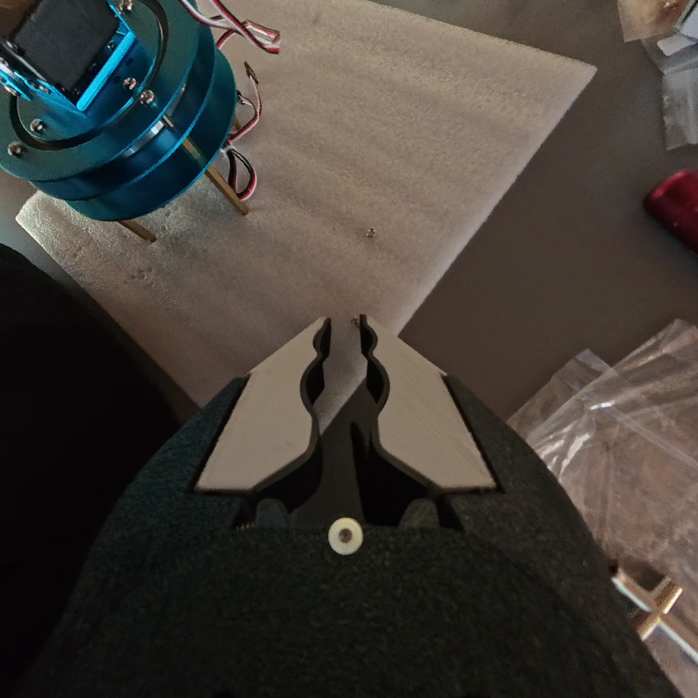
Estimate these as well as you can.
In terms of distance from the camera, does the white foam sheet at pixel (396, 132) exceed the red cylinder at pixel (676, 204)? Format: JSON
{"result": true}
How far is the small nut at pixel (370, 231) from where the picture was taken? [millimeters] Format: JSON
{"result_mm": 168}
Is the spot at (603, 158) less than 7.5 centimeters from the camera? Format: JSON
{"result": false}
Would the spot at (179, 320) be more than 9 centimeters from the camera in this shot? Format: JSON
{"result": true}
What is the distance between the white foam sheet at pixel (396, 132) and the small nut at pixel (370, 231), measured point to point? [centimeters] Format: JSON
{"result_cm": 6.7}
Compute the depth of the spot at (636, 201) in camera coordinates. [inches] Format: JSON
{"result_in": 5.6}
